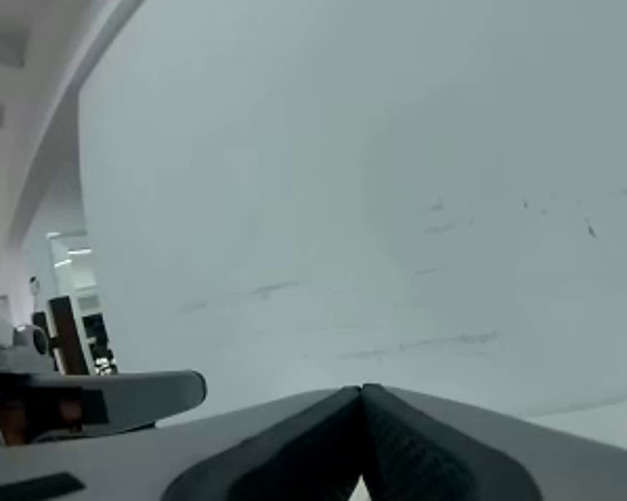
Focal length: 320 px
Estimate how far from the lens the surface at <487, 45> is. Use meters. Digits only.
0.38

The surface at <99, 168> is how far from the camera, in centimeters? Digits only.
118

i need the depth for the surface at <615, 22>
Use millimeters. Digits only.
259

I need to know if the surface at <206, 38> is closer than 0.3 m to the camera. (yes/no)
no

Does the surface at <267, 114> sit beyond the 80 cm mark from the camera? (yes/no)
no

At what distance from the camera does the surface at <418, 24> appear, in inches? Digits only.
17

